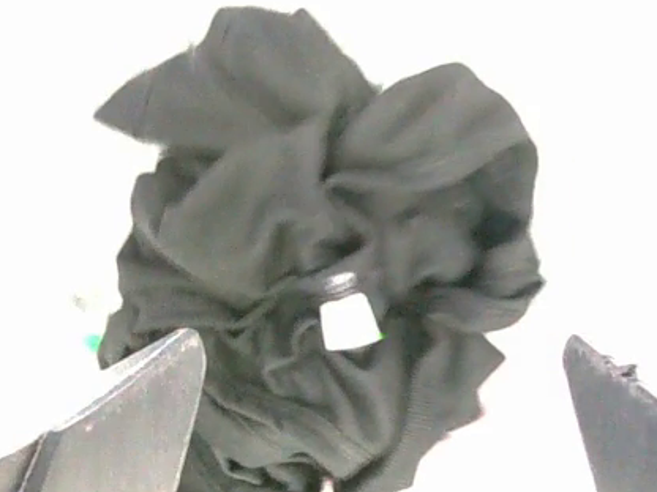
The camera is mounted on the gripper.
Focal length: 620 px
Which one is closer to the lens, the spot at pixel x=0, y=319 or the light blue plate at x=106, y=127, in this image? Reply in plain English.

I can't spot any light blue plate.

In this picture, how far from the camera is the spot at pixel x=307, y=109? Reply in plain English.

I'd estimate 0.26 m.

